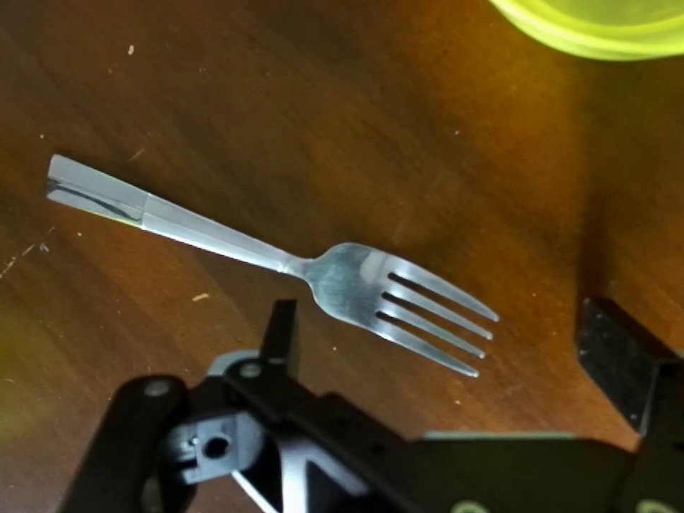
Comparing pixel [279, 370] with pixel [413, 368], the object at greater depth is pixel [413, 368].
The estimated depth of pixel [412, 257] from the camera is 7 inches.
How much farther pixel [152, 293] is than pixel [648, 440] from the camera: 5 inches.
